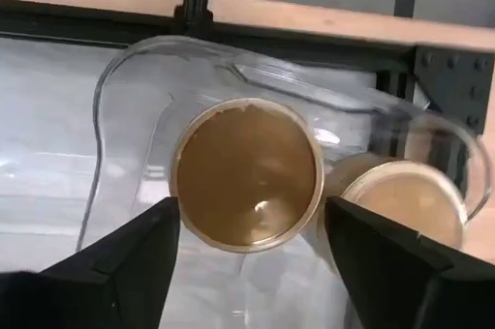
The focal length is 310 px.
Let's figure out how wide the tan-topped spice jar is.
5.6 centimeters
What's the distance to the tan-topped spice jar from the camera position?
11.9 centimeters
